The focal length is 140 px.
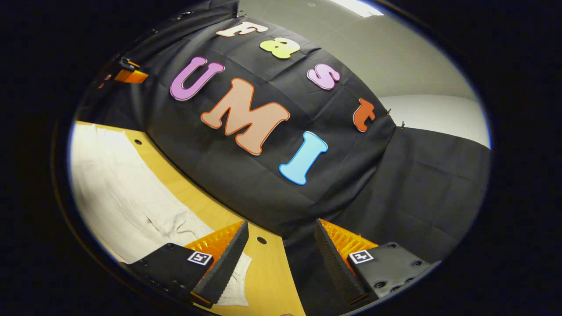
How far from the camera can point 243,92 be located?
0.572m

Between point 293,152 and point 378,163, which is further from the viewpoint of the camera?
point 378,163

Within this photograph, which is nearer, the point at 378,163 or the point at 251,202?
the point at 251,202

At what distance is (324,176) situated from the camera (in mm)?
753

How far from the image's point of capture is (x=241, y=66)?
0.539 metres

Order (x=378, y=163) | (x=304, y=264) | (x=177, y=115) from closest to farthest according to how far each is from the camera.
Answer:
1. (x=177, y=115)
2. (x=304, y=264)
3. (x=378, y=163)

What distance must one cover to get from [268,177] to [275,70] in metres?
0.617

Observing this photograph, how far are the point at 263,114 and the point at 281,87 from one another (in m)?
0.186

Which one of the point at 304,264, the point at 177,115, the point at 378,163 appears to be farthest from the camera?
the point at 378,163

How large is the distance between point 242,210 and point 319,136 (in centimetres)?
61.1

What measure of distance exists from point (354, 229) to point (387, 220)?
20.6 centimetres

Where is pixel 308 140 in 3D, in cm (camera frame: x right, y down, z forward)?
(13.3, -12.2, 69.6)

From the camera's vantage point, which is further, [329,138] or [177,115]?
[329,138]

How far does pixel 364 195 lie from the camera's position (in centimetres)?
78.5

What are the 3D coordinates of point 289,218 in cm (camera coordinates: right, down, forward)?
(4.2, 36.6, 73.0)

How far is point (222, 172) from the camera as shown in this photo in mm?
631

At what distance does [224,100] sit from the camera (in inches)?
22.02

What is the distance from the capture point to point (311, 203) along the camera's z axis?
741 millimetres

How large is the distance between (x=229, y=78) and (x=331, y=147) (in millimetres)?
683

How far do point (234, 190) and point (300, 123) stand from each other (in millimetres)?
501

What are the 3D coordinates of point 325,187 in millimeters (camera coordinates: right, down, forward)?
(248, 165, 756)

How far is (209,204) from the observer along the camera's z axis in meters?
0.601

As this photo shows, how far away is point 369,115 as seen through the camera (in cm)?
78.8
